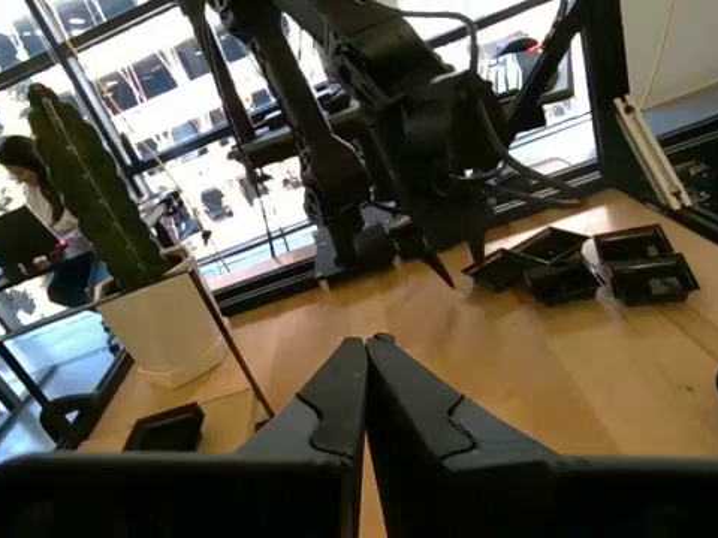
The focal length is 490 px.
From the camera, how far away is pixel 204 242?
319.6 cm

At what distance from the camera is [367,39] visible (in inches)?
16.54

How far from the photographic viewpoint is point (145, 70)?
9.565ft

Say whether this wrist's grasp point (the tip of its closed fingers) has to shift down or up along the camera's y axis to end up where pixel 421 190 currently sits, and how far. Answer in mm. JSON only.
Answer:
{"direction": "up", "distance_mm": 91}

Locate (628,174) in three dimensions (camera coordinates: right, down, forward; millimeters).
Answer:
(330, -117, 620)

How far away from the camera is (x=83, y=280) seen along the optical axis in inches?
74.91

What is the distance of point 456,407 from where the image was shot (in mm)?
72

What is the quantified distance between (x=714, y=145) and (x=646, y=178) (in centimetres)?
12.2

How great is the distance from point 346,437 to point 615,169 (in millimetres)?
673

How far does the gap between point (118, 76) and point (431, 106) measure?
3160 millimetres

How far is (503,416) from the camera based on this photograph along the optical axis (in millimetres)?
388

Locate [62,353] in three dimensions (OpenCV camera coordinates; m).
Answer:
(-1.865, 0.531, 2.881)

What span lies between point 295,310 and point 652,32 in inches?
109.25

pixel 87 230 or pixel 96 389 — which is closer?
pixel 87 230

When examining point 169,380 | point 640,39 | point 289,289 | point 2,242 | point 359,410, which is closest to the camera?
point 359,410

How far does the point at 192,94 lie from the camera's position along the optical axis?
2.974 m

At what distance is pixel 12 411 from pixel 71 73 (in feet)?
6.681

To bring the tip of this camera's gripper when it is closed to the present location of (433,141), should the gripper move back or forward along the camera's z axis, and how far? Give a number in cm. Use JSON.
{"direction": "forward", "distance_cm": 29.8}

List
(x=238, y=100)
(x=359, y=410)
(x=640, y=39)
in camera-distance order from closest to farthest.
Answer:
(x=359, y=410)
(x=238, y=100)
(x=640, y=39)

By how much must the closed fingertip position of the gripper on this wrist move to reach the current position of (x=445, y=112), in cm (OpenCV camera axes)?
(6.6, -14.4, 28.1)

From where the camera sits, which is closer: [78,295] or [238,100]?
[238,100]

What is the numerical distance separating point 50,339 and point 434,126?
11.793 ft

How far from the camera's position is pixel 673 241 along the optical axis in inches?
20.18

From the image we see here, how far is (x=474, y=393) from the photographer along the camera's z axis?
1.371 feet

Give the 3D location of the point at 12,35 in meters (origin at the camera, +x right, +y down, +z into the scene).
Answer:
(-2.097, -1.419, 2.760)

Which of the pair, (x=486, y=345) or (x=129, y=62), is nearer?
(x=486, y=345)

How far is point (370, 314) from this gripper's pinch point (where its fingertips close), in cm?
47.9
